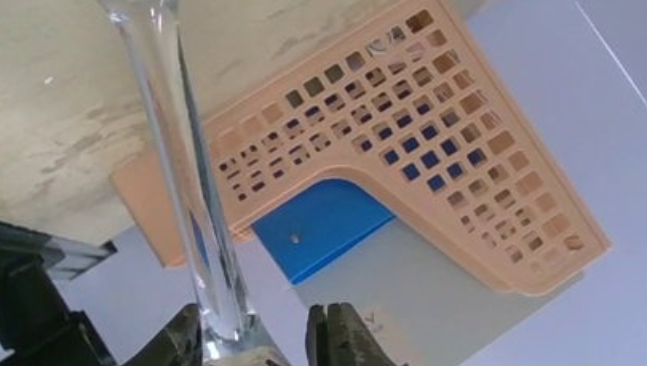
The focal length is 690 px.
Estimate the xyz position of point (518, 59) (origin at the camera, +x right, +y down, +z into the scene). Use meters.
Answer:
(0.279, -0.176, 0.993)

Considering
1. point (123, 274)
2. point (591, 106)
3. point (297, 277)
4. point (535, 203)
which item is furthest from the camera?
point (591, 106)

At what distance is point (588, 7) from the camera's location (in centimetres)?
99.6

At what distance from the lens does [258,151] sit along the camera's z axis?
56.9cm

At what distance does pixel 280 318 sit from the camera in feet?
2.913

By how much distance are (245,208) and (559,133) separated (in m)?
0.585

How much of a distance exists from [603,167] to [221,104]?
2.093 ft

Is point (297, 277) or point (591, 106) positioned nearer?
point (297, 277)

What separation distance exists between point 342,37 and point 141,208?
8.65 inches

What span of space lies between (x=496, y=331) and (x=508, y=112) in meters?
0.203

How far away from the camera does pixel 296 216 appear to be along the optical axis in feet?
2.101

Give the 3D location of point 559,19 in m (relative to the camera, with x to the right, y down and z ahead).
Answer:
(0.345, -0.237, 1.011)

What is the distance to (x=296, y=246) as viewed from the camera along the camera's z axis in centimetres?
62.8

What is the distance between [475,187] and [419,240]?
98 mm

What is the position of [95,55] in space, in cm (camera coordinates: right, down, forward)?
(-11.2, -6.2, 33.3)

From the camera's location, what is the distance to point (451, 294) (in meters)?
0.641

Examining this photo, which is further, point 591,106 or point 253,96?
point 591,106

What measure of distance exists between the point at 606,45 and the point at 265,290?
1.972 feet

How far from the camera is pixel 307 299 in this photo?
63.9cm

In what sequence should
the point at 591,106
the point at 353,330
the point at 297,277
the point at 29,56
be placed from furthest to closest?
the point at 591,106
the point at 297,277
the point at 29,56
the point at 353,330

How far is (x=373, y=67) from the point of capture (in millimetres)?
583

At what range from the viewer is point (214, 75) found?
483 mm
